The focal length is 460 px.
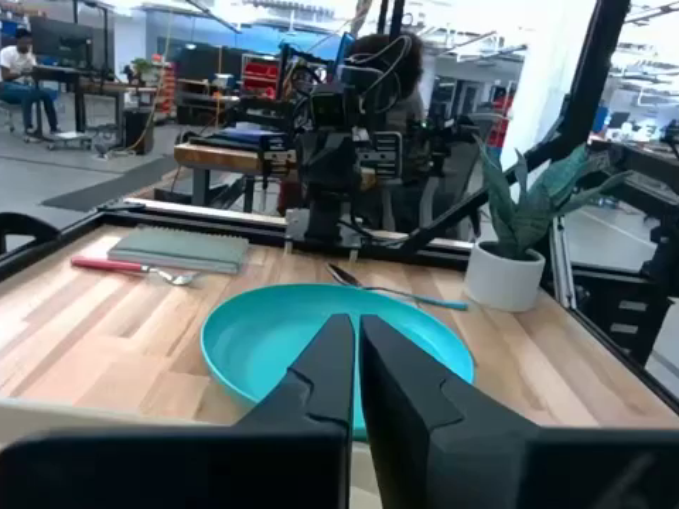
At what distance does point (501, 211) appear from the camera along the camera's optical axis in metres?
0.631

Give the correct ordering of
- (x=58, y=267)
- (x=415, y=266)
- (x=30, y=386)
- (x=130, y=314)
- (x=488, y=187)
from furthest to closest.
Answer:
(x=415, y=266) → (x=488, y=187) → (x=58, y=267) → (x=130, y=314) → (x=30, y=386)

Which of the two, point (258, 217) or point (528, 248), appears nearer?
point (528, 248)

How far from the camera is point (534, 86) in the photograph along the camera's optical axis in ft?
14.148

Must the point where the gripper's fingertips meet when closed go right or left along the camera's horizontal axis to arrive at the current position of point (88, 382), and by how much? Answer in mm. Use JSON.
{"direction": "left", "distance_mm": 214}

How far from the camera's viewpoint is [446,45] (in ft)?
14.582

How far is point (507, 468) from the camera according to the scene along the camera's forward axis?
0.134ft

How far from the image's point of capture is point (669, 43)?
14.196ft

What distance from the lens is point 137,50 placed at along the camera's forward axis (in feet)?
15.944

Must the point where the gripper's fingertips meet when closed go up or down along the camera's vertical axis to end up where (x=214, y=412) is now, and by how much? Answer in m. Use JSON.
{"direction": "down", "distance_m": 0.106}

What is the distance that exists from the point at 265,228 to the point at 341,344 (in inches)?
28.77

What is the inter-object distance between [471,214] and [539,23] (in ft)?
14.335

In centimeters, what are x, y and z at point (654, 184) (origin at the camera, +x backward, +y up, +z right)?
(-84.9, 12.8, 57.3)

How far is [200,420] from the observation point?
0.346 metres

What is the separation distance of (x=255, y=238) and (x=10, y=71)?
5.344 m

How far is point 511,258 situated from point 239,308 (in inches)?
15.47

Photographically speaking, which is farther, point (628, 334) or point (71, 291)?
point (628, 334)

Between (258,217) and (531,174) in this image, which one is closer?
(531,174)

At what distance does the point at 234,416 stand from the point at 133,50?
18.067 feet

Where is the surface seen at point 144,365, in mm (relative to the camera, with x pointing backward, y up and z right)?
(-402, -99, -174)

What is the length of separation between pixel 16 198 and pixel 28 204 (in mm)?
166

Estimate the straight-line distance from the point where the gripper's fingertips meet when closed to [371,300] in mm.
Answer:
429

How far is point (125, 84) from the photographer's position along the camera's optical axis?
486.2 centimetres

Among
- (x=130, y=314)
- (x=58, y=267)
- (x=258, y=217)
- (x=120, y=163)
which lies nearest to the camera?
(x=130, y=314)

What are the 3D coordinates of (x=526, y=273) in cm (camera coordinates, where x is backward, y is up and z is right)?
(-62.3, -2.6, 25.1)

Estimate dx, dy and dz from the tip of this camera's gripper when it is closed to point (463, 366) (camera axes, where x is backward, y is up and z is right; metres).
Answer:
(-0.325, -0.086, 0.110)

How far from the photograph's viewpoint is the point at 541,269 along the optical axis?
635mm
